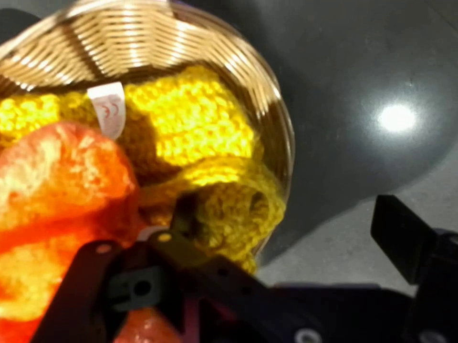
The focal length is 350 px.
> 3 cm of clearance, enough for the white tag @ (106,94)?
Yes
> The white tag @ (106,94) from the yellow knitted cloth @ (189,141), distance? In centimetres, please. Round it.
4 cm
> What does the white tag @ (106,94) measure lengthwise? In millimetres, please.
25 mm
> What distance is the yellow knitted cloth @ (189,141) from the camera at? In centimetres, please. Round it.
16 cm
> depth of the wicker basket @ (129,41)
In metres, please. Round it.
0.18 m
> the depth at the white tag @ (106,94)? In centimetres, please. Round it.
16 cm
